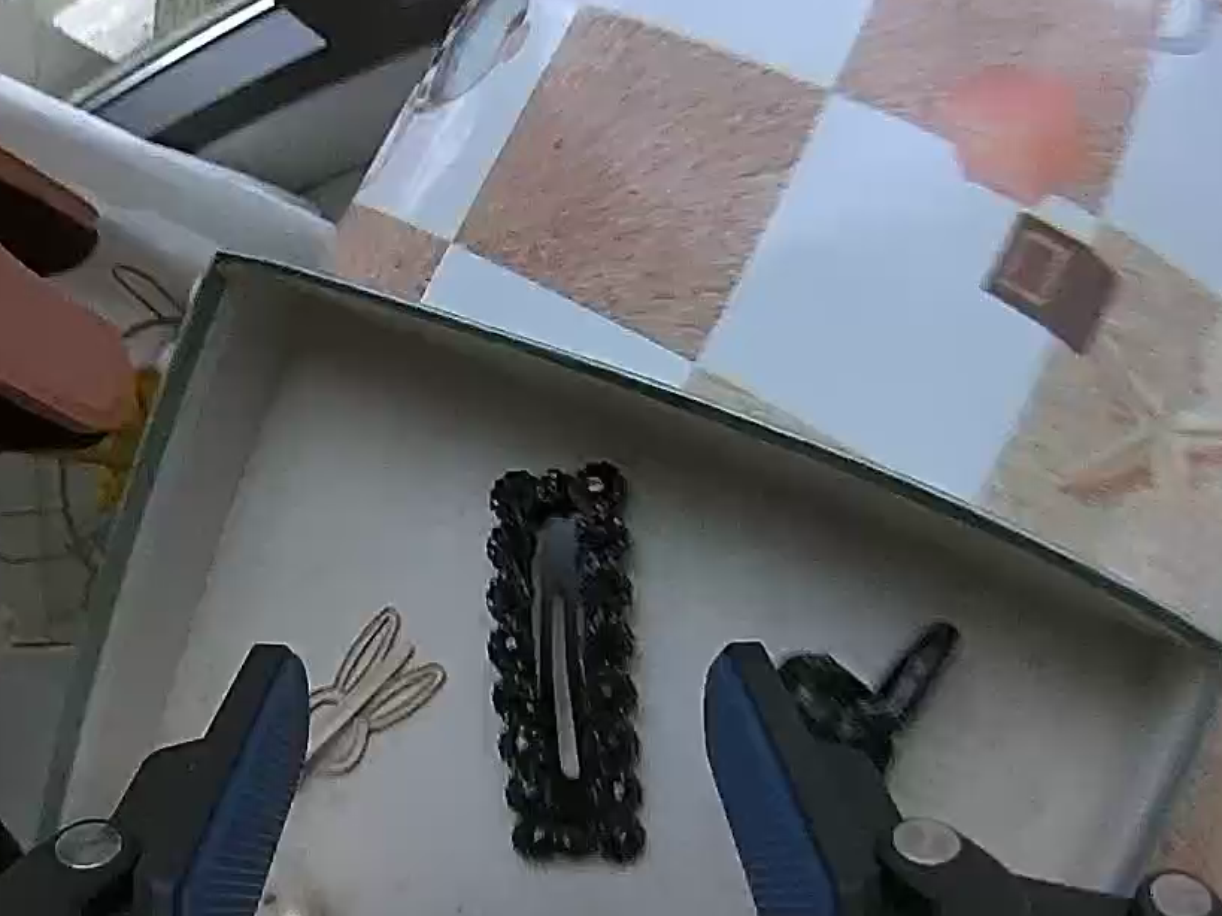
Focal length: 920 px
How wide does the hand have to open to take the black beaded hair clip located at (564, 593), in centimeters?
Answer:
Approximately 2.7 cm
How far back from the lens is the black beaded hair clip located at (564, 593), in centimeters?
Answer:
Approximately 17.7 cm
